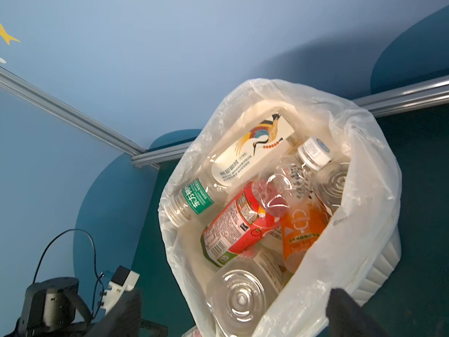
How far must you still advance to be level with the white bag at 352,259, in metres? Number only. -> 0.083
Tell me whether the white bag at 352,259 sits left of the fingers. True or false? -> false
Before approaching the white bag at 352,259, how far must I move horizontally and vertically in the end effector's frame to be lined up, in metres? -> right by 0.096; down by 0.058
